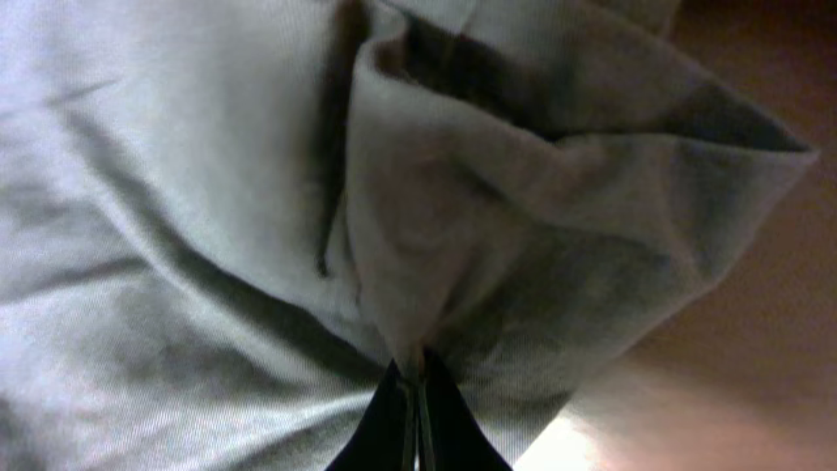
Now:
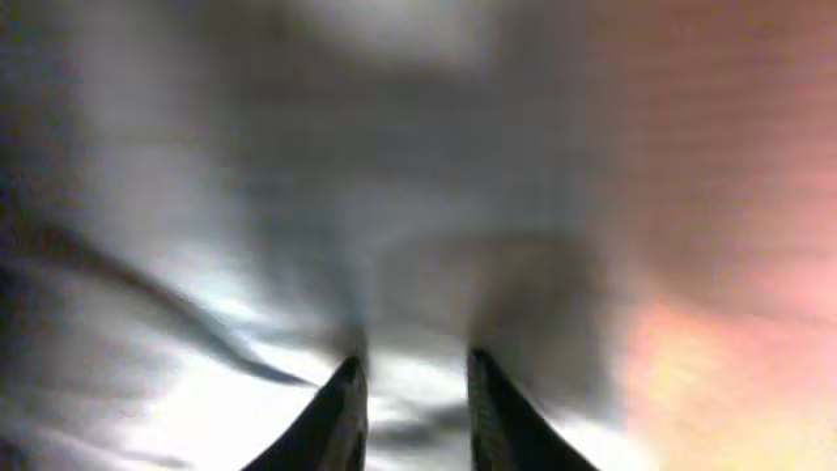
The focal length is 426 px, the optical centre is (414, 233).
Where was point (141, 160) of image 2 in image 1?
out of view
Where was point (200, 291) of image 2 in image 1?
out of view
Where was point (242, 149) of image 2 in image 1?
out of view
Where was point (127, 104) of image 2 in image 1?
out of view
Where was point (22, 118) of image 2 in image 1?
out of view
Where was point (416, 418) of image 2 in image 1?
out of view
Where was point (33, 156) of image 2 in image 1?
out of view
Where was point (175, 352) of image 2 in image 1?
out of view
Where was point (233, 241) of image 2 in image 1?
out of view
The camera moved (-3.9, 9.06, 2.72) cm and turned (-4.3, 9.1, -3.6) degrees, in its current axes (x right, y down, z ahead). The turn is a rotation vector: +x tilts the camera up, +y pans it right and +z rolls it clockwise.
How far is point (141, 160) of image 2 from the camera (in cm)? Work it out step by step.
Match in image 1: out of view, so can't triangulate
Depth ~ 9.5 cm
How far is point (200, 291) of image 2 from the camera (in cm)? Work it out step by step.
Match in image 1: out of view, so can't triangulate
Depth ~ 10.4 cm
